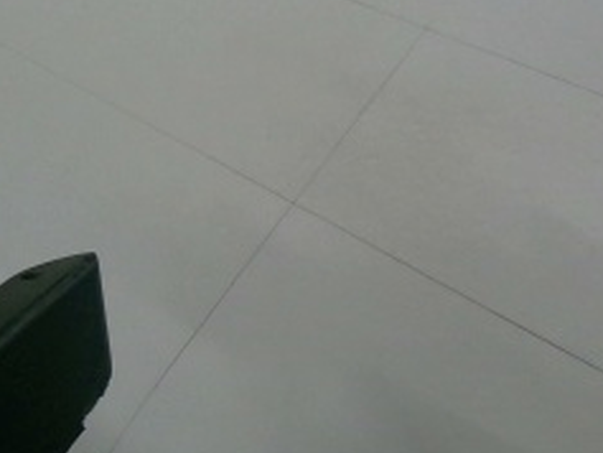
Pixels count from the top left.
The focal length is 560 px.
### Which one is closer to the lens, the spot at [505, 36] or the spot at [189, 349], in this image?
the spot at [189, 349]

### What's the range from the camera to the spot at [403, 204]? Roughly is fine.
19cm

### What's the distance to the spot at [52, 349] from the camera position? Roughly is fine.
8cm

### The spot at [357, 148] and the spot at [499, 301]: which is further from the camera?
the spot at [357, 148]

